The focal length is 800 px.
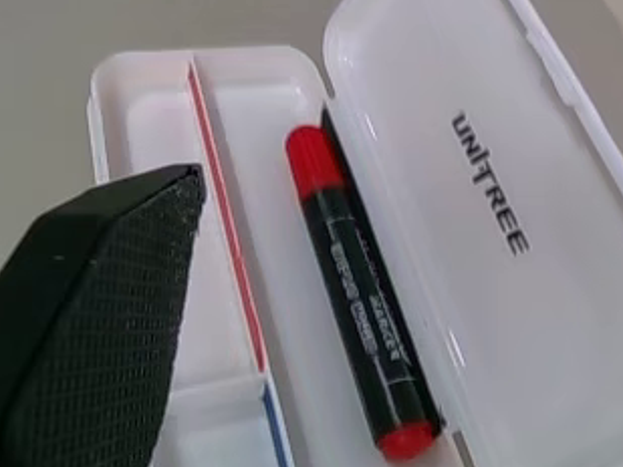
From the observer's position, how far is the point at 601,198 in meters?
0.20

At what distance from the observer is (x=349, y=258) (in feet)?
0.87

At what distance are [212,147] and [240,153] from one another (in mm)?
13

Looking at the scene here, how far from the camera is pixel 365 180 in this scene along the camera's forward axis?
0.948ft

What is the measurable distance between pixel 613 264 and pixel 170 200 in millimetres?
141

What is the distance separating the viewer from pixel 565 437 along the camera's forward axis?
0.21 m

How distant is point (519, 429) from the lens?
0.738ft

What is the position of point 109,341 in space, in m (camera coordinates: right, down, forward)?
(-0.018, 0.010, 0.077)

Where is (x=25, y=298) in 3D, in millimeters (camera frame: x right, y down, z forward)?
(-23, 5, 70)

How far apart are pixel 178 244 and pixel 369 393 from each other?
159 millimetres

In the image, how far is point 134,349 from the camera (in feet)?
0.27

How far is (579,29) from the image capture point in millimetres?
398

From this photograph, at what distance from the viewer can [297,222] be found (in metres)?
0.29

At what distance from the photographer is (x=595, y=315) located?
0.667ft

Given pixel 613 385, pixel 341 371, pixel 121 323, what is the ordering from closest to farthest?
pixel 121 323 < pixel 613 385 < pixel 341 371

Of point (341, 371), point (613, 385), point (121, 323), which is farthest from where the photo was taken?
point (341, 371)

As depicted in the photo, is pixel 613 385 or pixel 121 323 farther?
pixel 613 385

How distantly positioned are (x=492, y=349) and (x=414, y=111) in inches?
3.42

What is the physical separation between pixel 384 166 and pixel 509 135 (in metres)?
0.06

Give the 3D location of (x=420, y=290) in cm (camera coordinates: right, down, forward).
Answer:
(3.6, 1.8, 26.3)

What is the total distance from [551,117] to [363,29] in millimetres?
103

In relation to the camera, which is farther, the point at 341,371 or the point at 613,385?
the point at 341,371

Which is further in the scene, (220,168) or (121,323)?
(220,168)
